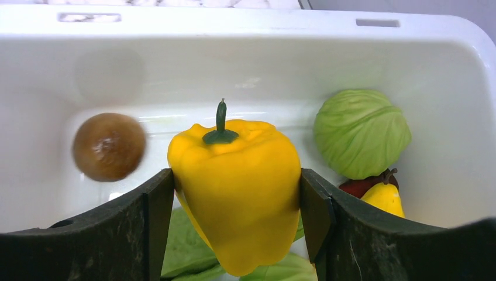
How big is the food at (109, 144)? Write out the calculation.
True span ≈ 7.3 cm
Edge pixels: (109, 113), (109, 181)
Span in the image = 181 - 113 = 68 px
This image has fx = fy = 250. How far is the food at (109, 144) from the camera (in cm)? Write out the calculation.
Depth = focal length × true span / span in the image = 250 × 7.3 / 68 = 26.8 cm
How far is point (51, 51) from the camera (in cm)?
17.1
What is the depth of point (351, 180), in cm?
30.8
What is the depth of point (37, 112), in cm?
22.8
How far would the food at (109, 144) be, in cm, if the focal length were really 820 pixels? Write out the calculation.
Depth = focal length × true span / span in the image = 820 × 7.3 / 68 = 88.0 cm
